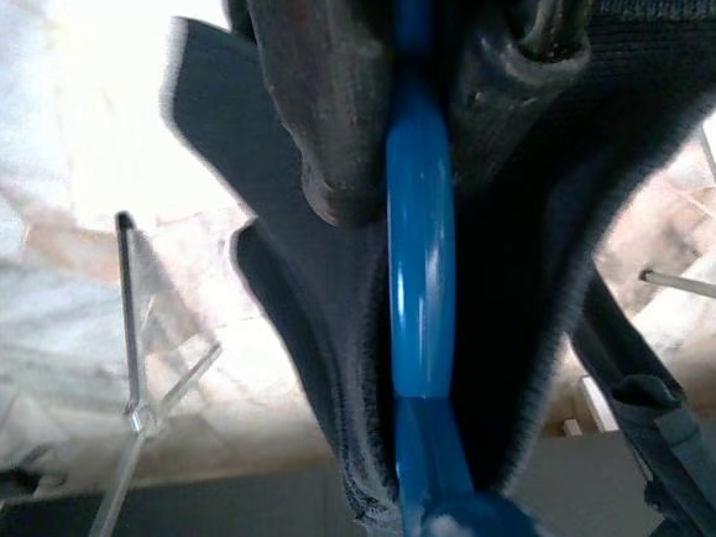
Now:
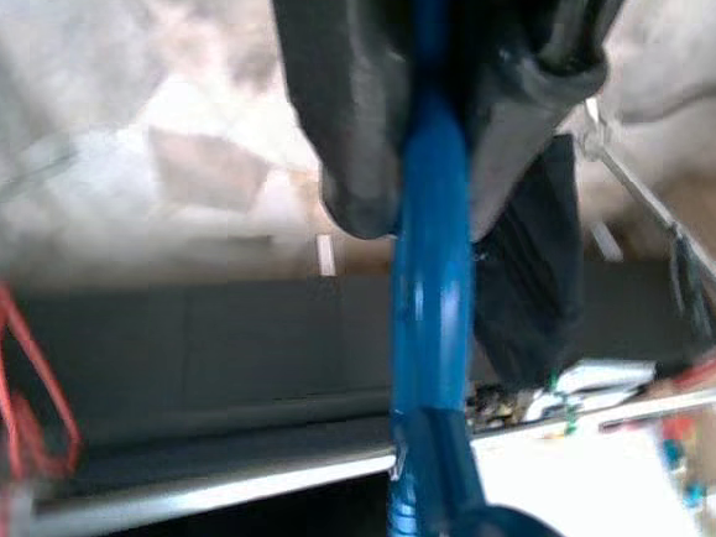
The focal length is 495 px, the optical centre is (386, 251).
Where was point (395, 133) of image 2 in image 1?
on the gripper
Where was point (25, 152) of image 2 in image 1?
[187, 350]
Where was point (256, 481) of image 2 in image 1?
out of view
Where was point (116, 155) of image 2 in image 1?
[262, 346]
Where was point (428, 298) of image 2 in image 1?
moved
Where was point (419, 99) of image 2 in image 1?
on the gripper
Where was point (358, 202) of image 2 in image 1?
on the gripper
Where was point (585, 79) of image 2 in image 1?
on the gripper
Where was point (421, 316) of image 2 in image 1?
moved
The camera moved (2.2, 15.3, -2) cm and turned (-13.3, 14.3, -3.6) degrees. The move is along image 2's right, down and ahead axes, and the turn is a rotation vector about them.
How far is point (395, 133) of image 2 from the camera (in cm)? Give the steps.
In image 1: it moves with the camera, so can't triangulate
Estimated depth ≈ 6.3 cm
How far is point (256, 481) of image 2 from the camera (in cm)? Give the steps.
In image 1: out of view, so can't triangulate
Estimated depth ≈ 50.5 cm
